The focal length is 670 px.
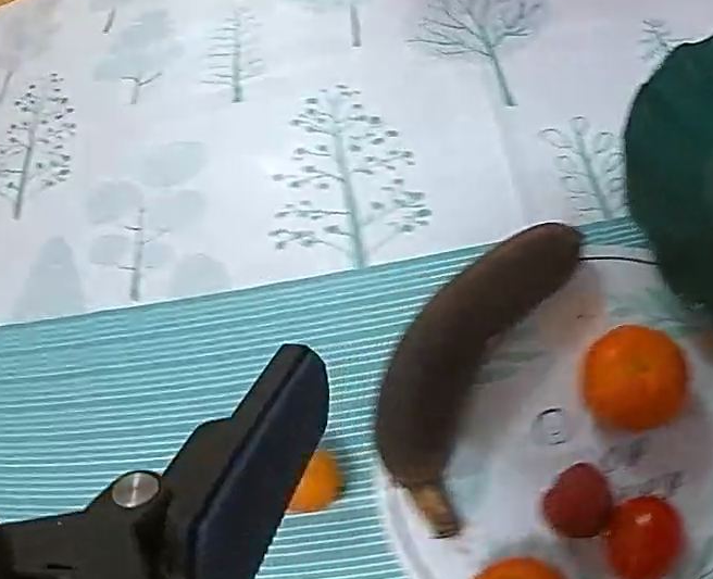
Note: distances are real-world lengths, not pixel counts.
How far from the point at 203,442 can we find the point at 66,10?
531mm

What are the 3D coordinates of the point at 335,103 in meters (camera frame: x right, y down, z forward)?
(-0.015, -0.110, 0.392)

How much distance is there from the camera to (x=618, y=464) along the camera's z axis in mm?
267

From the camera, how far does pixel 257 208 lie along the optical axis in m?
0.367

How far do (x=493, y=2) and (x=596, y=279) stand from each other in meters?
0.216

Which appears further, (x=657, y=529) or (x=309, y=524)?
(x=309, y=524)

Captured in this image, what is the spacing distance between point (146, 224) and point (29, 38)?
0.848 ft

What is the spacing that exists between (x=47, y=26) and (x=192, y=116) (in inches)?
8.41

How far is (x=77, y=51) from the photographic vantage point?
47.0 centimetres

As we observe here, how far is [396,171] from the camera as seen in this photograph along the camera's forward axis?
361mm

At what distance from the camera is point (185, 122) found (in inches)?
16.07

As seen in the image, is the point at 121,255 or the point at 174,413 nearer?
the point at 174,413

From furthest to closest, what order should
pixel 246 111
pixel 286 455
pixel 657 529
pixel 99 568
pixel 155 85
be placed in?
pixel 155 85 > pixel 246 111 > pixel 657 529 > pixel 286 455 > pixel 99 568

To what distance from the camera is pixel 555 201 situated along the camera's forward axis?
0.333 metres

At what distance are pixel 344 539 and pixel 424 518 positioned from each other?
0.037 meters

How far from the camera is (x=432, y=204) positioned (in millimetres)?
347

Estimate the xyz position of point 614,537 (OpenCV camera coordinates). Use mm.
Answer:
(94, 100, 236)

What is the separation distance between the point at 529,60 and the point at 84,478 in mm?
349

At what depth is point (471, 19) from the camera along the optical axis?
0.407 m

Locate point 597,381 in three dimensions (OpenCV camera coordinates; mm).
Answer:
(96, 40, 258)

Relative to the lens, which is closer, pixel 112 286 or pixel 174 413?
pixel 174 413

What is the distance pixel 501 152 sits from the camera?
353 millimetres

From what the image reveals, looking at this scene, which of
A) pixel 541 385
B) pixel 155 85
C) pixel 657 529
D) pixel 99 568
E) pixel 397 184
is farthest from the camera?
pixel 155 85
